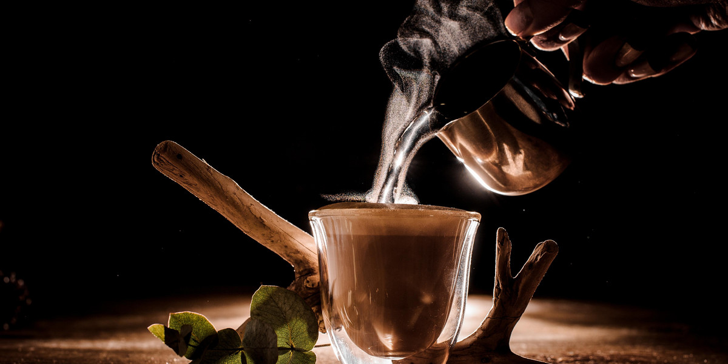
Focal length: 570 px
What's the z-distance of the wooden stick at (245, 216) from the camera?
Somewhere near 0.303 m.
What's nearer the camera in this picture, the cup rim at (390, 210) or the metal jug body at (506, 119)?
It looks like the cup rim is nearer.
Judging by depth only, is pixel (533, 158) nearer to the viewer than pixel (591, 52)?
Yes.
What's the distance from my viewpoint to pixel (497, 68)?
I'd say 0.282 m.
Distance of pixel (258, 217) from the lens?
The camera is 0.304 m from pixel (258, 217).
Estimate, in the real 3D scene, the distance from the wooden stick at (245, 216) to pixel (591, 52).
About 0.245 m, straight-line.
